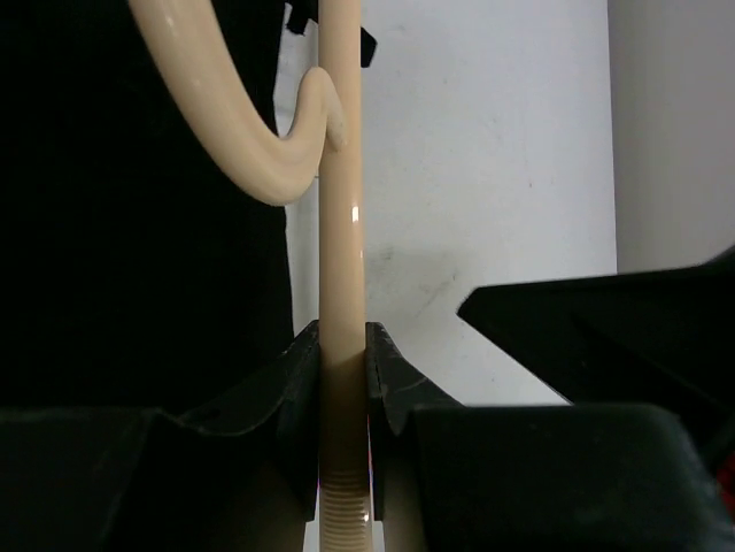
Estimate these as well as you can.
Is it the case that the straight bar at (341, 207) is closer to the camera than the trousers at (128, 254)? yes
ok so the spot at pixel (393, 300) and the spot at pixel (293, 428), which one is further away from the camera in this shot the spot at pixel (393, 300)
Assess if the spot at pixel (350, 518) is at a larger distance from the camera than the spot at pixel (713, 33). no
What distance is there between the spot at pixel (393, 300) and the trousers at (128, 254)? 151 millimeters
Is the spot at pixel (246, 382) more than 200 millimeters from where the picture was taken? no
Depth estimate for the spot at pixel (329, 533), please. 113 millimeters
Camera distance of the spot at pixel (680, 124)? 483 millimeters
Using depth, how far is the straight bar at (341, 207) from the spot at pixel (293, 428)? 72 millimeters
